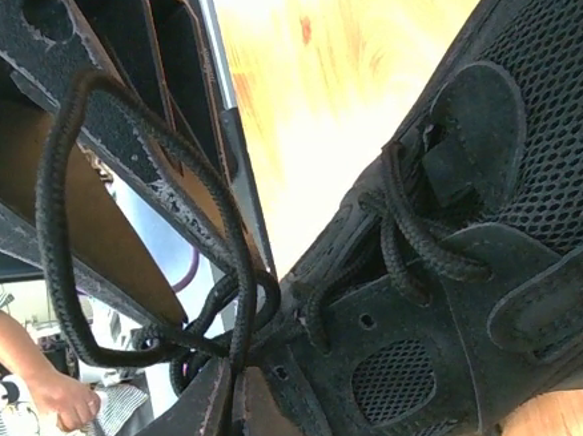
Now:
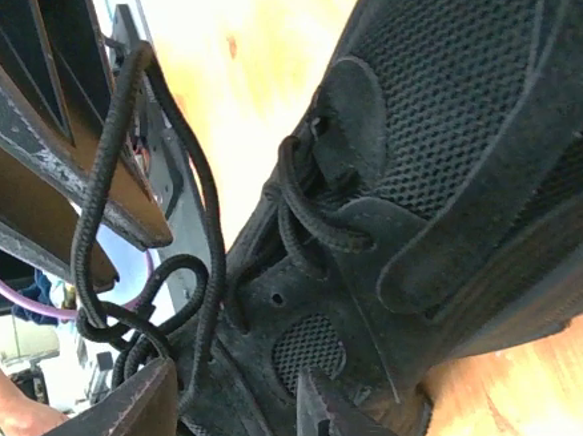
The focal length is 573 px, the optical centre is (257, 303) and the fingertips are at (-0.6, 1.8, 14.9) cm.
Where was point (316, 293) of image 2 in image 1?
[413, 318]
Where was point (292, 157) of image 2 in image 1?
[398, 166]
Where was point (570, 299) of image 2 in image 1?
out of view
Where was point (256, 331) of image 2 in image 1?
[338, 352]
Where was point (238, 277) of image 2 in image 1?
[323, 291]
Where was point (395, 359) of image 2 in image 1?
[492, 395]
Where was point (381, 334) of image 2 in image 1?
[481, 368]
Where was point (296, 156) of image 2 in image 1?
[401, 165]
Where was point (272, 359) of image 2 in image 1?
[352, 383]
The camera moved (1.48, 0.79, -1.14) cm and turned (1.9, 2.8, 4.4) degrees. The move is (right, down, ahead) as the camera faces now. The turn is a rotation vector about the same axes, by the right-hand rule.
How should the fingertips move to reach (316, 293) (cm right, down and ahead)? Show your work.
Match in image 1: (413, 318)
Lens distortion: small
Corrected for the turn = (413, 318) rotated by (-1.9, -2.8, -4.4) degrees = (385, 326)
Disparity in x = 385 - 316 = 69 px
Pixels from centre = 385 - 257 = 128 px
Depth = (focal length * move right - pixels from centre * move ahead) / disparity = (573 * 1.48 - 128 * (-1.14)) / 69 = (848.04 - (-145.92)) / 69 = 993.96 / 69 = 14.4 cm
Right of the camera = (x - centre x) * depth / focal length = (316 - 257) * 14.4 / 573 = 1.5 cm
Down from the camera = (y - centre y) * depth / focal length = (293 - 303) * 14.4 / 573 = -0.3 cm
Offset = (right, down, depth) - fingertips = (1.5, -0.3, 14.4) - (-0.6, 1.8, 14.9) = (2.1, -2.1, -0.5) cm
Is that point where the fingertips would close? maybe
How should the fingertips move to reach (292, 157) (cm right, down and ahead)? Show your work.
Match in image 1: (398, 166)
Lens distortion: small
Corrected for the turn = (398, 166) rotated by (-1.9, -2.8, -4.4) degrees = (358, 178)
Disparity in x = 358 - 292 = 66 px
Pixels from centre = 358 - 257 = 101 px
Depth = (focal length * move right - pixels from centre * move ahead) / disparity = (573 * 1.48 - 101 * (-1.14)) / 66 = (848.04 - (-115.14)) / 66 = 963.18 / 66 = 14.6 cm
Right of the camera = (x - centre x) * depth / focal length = (292 - 257) * 14.6 / 573 = 0.9 cm
Down from the camera = (y - centre y) * depth / focal length = (157 - 303) * 14.6 / 573 = -3.7 cm
Offset = (right, down, depth) - fingertips = (0.9, -3.7, 14.6) - (-0.6, 1.8, 14.9) = (1.5, -5.5, -0.3) cm
Is that point where the fingertips would close? no
